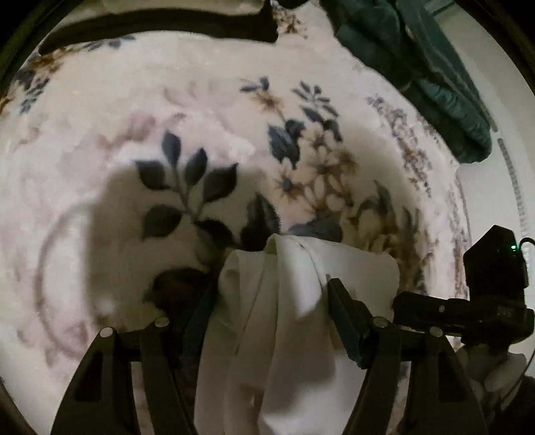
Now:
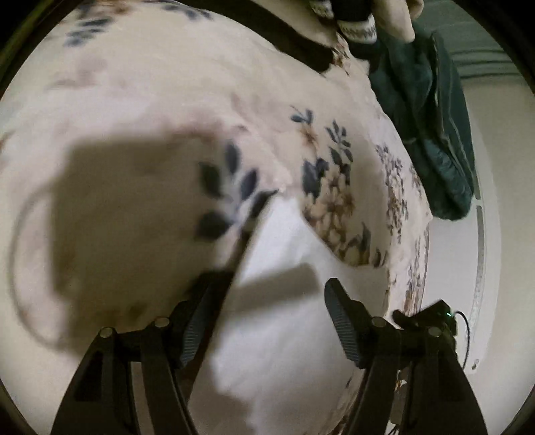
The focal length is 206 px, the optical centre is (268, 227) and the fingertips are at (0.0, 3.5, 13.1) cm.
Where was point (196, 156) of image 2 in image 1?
[131, 156]
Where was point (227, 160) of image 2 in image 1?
[165, 150]
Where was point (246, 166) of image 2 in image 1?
[188, 149]
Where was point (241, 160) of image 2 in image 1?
[181, 145]
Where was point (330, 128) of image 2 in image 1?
[297, 89]
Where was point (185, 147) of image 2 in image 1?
[120, 152]
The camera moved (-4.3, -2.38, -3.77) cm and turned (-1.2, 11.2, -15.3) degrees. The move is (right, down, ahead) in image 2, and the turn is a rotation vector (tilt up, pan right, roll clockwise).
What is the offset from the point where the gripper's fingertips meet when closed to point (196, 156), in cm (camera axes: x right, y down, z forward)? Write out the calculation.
In image 1: (131, 156)
Lens distortion: too large to triangulate
Depth by eye ≈ 12.4 cm
Right of the camera ≈ -4.7 cm
Down from the camera ≈ -4.7 cm
From the fingertips = (right, down, depth) − fingertips = (-4.7, -4.7, 12.4) − (0.0, 3.5, 13.1) = (-4.7, -8.2, -0.7) cm
Between the fingers? no
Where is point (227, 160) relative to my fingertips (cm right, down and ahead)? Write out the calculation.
In image 1: (165, 150)
Lens distortion: too large to triangulate
Depth by eye ≈ 13.9 cm
Right of the camera ≈ -2.9 cm
Down from the camera ≈ -4.8 cm
From the fingertips = (right, down, depth) − fingertips = (-2.9, -4.8, 13.9) − (0.0, 3.5, 13.1) = (-2.9, -8.3, 0.8) cm
Between the fingers? no
